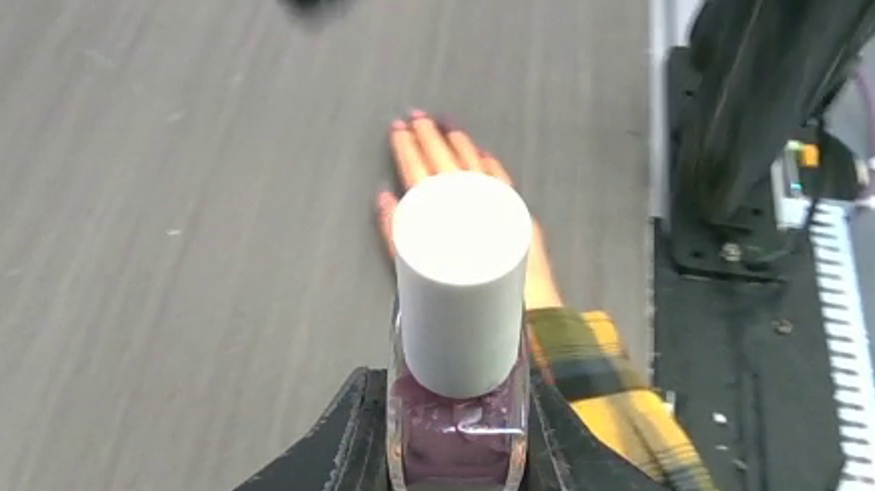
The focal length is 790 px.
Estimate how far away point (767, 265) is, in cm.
48.1
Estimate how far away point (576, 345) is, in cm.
39.9
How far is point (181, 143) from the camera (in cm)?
50.7
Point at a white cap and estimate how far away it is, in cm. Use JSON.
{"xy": [462, 227], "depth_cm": 8.5}
